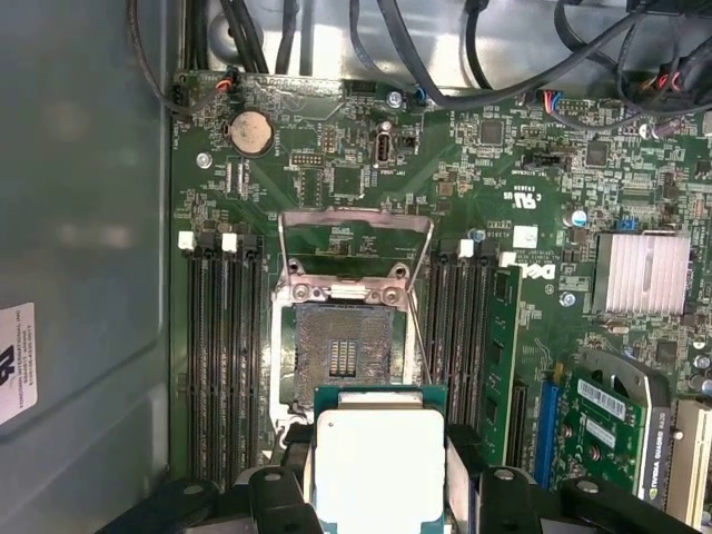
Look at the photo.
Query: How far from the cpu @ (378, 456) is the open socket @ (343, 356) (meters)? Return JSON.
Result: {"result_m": 0.095}
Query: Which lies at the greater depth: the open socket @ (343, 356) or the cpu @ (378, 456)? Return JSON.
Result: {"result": "open socket"}
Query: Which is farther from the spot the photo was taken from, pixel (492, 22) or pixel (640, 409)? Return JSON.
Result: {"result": "pixel (492, 22)"}
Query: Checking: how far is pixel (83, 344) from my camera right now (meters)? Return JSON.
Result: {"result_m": 0.154}
